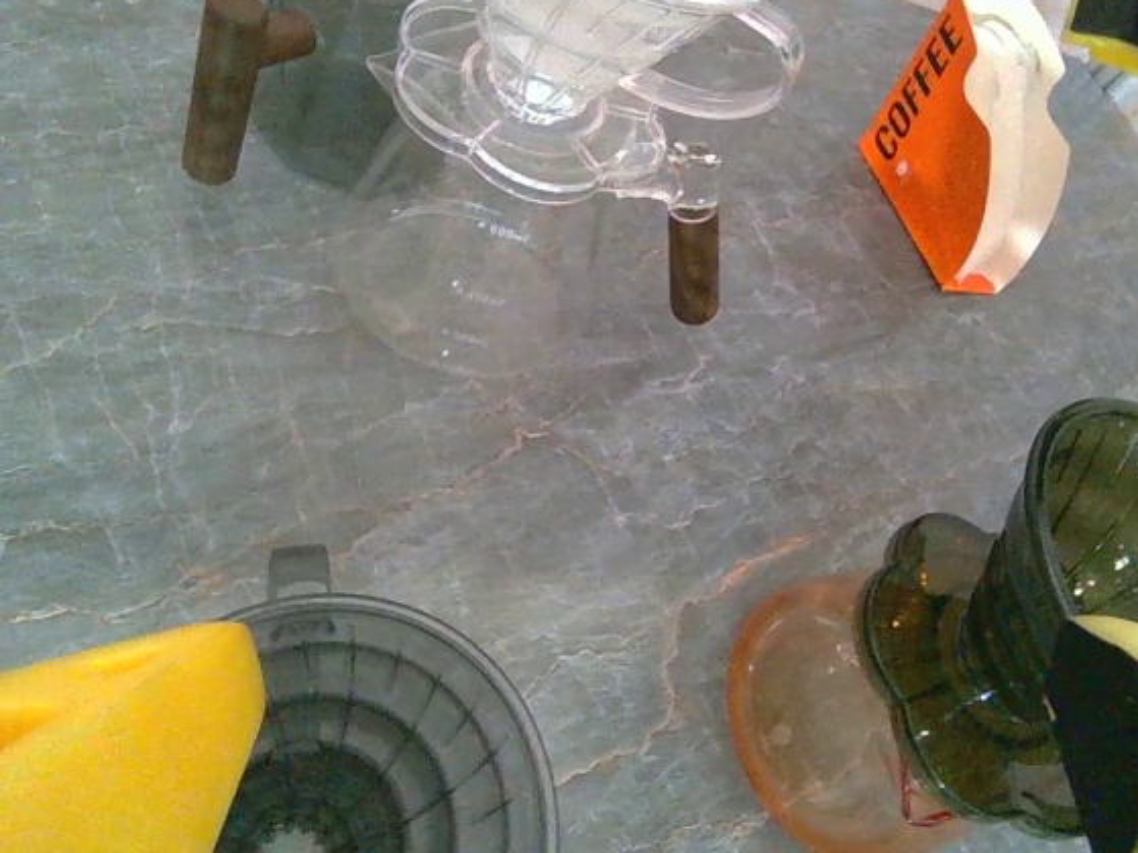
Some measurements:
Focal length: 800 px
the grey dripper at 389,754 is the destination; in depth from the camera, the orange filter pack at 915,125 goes closer
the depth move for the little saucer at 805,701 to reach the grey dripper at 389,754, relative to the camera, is closer
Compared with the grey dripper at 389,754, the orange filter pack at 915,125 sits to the right in the photo.
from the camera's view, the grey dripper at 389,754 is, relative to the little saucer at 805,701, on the left.
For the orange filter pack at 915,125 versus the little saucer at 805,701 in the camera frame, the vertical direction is up.
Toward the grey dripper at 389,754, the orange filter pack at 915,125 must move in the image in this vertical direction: down.
